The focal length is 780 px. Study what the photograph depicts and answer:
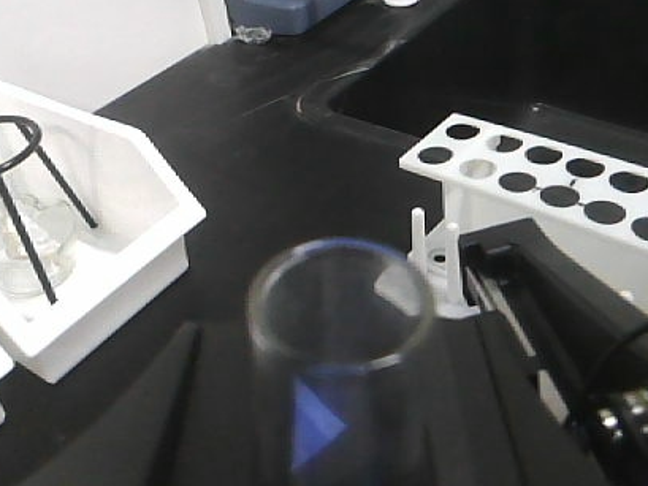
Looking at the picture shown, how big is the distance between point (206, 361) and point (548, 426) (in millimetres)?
45

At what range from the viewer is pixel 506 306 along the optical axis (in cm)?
24.9

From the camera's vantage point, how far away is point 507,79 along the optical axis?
1.075 metres

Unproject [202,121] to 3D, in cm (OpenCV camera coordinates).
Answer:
(-12.1, -12.1, 77.4)

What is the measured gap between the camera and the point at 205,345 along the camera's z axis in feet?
0.366

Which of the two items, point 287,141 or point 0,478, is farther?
point 287,141

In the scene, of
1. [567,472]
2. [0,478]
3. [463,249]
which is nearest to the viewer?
[567,472]

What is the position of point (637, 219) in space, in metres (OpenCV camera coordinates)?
(0.179, -0.013, 0.442)

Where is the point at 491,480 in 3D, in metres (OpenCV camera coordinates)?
(0.018, 0.025, 0.084)

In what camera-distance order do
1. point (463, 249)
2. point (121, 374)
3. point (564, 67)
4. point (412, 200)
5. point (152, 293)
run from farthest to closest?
point (564, 67), point (412, 200), point (152, 293), point (121, 374), point (463, 249)

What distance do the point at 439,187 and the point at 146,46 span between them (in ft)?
1.281

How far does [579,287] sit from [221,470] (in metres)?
0.166

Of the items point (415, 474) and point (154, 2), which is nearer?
point (415, 474)

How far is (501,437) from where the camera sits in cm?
9.0

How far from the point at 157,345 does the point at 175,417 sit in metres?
0.468

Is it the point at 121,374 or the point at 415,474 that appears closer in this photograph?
the point at 415,474

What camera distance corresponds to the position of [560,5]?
1.013 metres

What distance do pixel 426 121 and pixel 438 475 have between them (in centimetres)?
87.7

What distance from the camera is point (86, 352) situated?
21.57 inches

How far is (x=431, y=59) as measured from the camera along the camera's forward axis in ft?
2.968

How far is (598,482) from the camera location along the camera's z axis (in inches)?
3.29

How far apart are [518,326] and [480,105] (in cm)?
83.0

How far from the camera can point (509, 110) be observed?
3.554 ft
